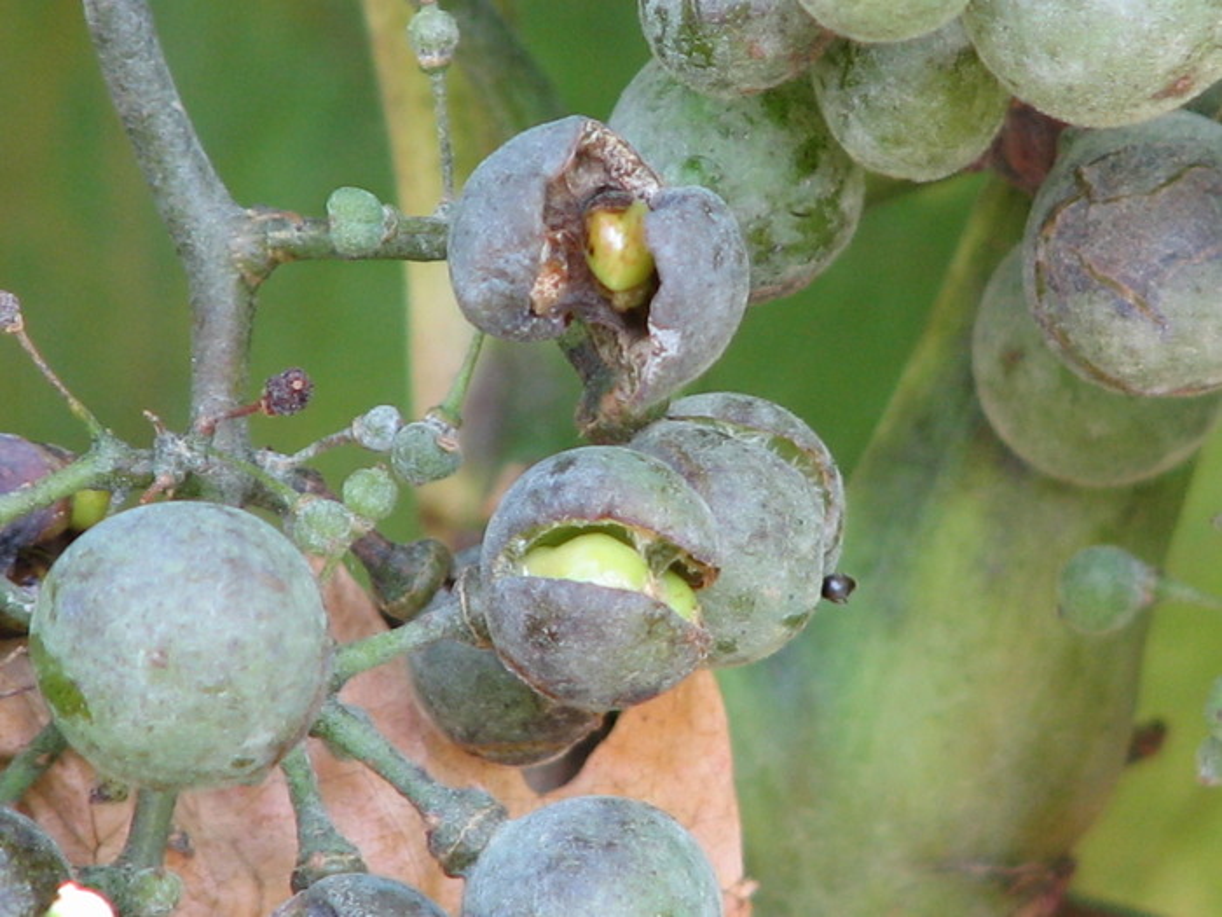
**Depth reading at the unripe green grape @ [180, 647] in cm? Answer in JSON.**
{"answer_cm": 10.9}

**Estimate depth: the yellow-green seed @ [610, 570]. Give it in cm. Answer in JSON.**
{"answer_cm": 11.7}

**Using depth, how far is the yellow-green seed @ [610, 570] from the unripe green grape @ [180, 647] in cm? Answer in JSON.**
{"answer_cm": 1.9}

